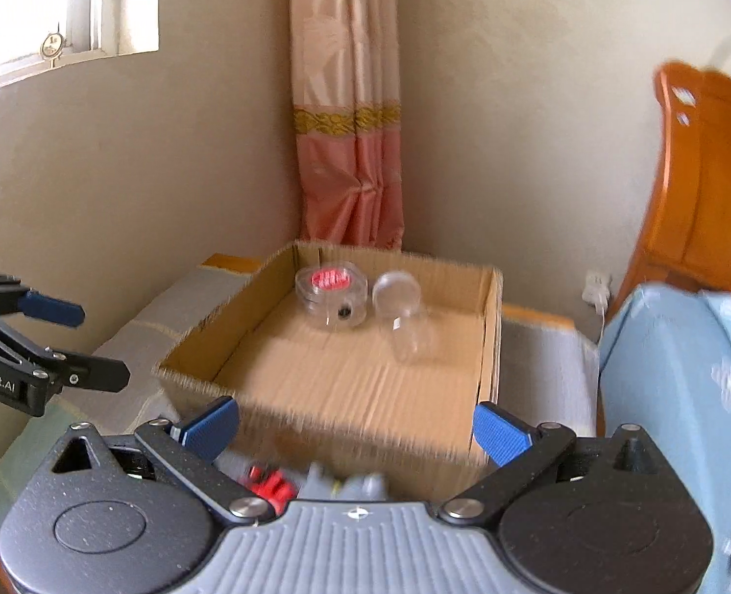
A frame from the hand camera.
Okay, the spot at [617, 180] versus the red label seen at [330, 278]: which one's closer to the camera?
red label seen at [330, 278]
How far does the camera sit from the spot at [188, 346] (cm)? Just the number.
28.2
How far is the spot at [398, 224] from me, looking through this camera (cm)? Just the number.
91.0
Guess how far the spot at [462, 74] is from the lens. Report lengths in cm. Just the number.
81.9
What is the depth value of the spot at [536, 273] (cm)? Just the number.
103.9
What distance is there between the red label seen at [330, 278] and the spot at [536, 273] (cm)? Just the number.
85.7
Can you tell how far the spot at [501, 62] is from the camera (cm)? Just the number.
76.3
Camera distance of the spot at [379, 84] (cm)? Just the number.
66.8
